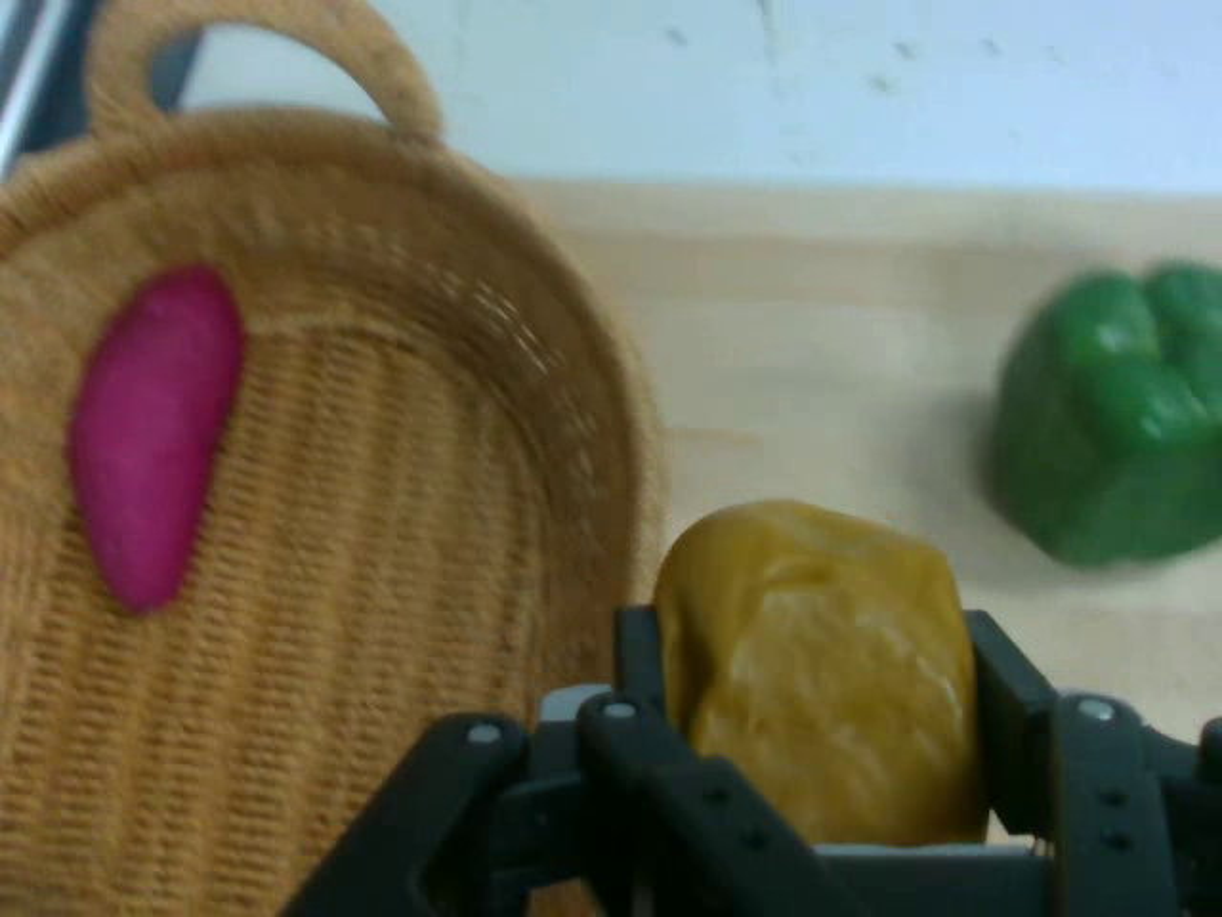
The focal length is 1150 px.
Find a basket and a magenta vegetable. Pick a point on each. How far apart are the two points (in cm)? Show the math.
Basket: at (422, 633), depth ≈ 37.6 cm
Magenta vegetable: at (155, 436), depth ≈ 36.0 cm
Difference in the image plane ≈ 10.2 cm
Depth difference = 37.6 − 36.0 = 1.6 cm
Distance = √(difference in the image plane² + depth difference²) = √(10.2² + 1.6²) = 10.3 cm
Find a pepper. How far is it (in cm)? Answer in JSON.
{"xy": [1117, 409], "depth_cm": 28.5}
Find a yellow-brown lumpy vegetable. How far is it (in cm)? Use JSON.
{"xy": [825, 669], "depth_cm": 15.3}
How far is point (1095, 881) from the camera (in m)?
0.097
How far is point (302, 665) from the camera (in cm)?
37.8
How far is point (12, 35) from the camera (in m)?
0.438
